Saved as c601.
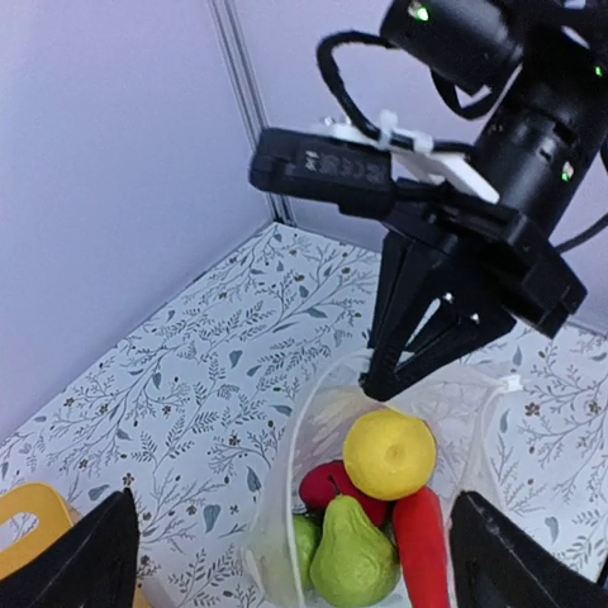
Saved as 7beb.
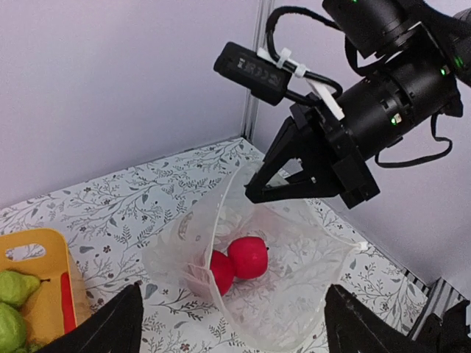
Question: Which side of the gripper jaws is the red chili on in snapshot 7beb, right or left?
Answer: Left

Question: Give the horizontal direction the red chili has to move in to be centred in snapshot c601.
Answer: Left

